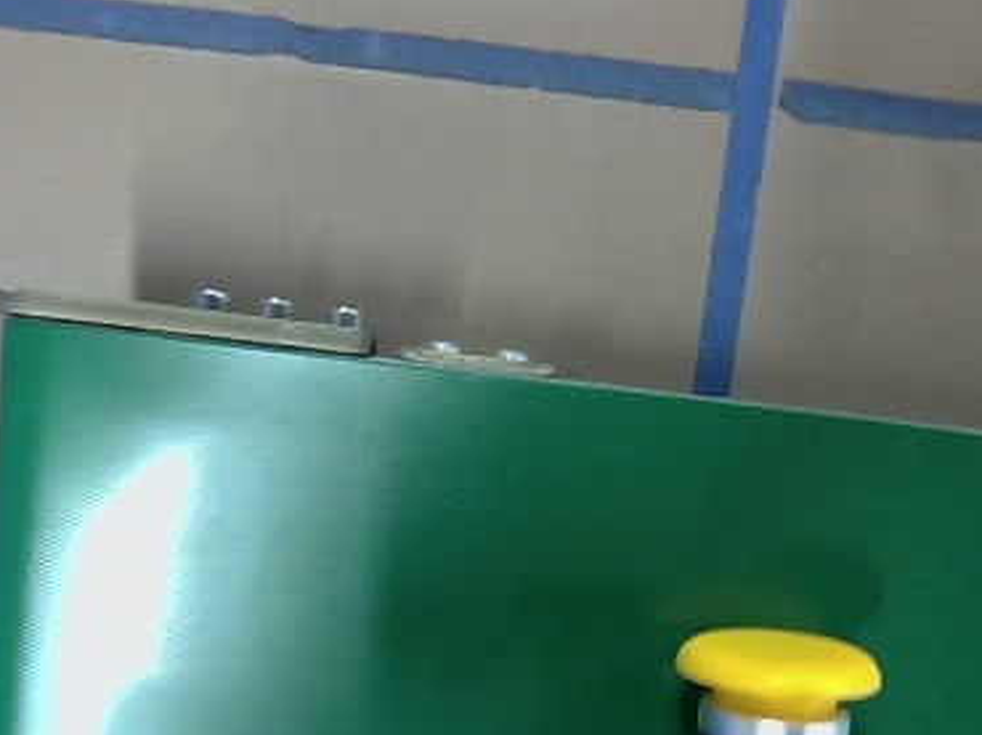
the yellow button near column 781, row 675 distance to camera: 10.0 in
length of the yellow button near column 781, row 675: 1.6 in
